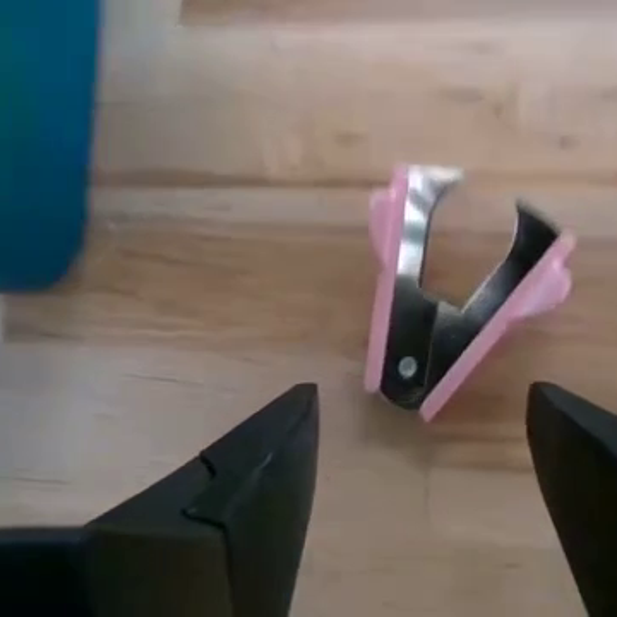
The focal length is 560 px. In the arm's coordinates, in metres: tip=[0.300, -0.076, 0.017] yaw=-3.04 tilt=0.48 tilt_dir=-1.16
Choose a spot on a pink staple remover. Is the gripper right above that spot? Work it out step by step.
Pink staple remover: at (468, 312)
Spot straight below the gripper: (440, 397)
Gap right in the image: about 0.007 m
Gap up in the image: about 0.020 m
Image right, in the arm's axes = (cos(yaw), sin(yaw)) = (cos(-3.04), sin(-3.04)) = (-0.995, -0.101)
Image up, in the arm's axes = (-sin(yaw), cos(yaw)) = (0.101, -0.995)
Move = gap right * image right + gap up * image up = 0.007 * (-0.995, -0.101) + 0.020 * (0.101, -0.995) = (-0.005, -0.021) m
Goal = tip + move = (0.300, -0.076) + (-0.005, -0.021) = (0.295, -0.097) m
Length of the move = sqrt((-0.005)^2 + (-0.021)^2) = 0.022 m
Lined up (within 0.02 m)? 0.022 >= 0.02, so no
